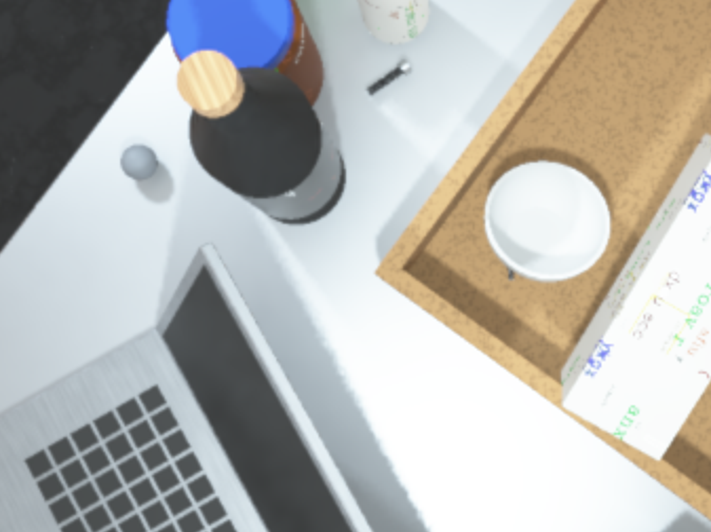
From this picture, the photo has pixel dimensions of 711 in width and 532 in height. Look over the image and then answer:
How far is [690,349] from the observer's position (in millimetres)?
644

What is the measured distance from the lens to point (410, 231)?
0.730 m

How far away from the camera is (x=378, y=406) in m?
0.798

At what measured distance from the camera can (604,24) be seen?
0.800 m

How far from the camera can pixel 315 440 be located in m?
0.604

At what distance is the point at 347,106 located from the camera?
2.683 ft

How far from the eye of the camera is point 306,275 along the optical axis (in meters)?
0.811
